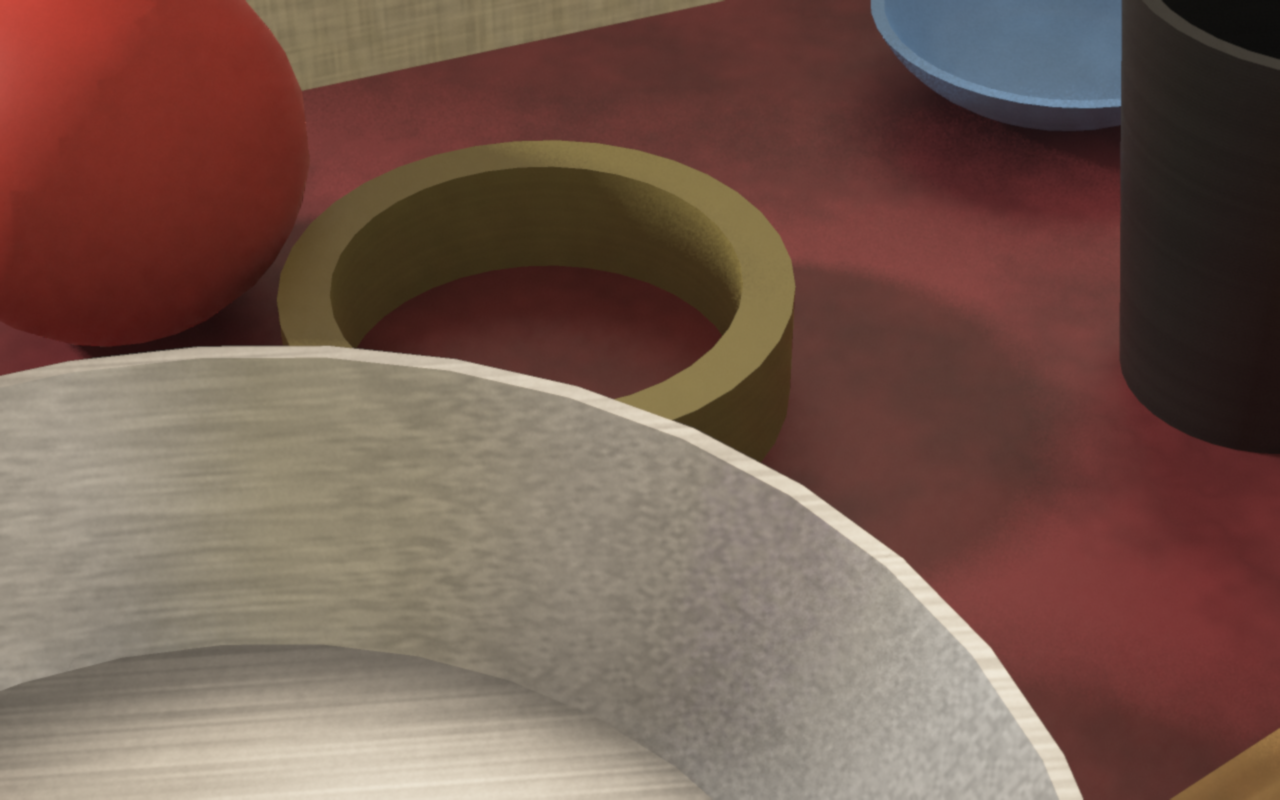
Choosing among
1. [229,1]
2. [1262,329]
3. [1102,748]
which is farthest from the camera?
[229,1]

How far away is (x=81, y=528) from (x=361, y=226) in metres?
0.09

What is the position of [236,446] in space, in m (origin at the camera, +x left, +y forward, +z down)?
(0.065, 0.363, 0.008)

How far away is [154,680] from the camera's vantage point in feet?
1.19

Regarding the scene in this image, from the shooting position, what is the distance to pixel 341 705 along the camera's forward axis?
358mm

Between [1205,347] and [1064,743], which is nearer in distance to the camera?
[1064,743]

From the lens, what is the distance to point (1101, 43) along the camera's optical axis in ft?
1.70

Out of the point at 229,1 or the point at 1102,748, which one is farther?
the point at 229,1

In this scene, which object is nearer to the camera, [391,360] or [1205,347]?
[391,360]

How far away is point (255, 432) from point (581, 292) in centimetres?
10.5

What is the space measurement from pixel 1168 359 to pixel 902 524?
0.06 metres

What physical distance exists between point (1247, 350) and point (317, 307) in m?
0.17

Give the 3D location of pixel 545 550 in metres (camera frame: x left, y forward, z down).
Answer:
(0.015, 0.357, 0.024)

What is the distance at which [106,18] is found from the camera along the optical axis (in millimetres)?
397

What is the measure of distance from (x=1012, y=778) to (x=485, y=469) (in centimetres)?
10.3

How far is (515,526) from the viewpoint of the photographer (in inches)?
14.10

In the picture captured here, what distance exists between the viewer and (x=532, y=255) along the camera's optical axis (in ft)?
1.50

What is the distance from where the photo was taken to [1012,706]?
30.1cm

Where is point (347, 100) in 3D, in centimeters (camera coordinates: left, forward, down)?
(6.6, 50.8, -6.8)

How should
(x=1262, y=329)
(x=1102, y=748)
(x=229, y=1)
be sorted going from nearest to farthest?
(x=1102, y=748) < (x=1262, y=329) < (x=229, y=1)

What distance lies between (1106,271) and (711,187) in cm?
8.4

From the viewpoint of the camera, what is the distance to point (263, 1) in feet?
2.31

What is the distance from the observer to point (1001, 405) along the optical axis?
42.3 cm
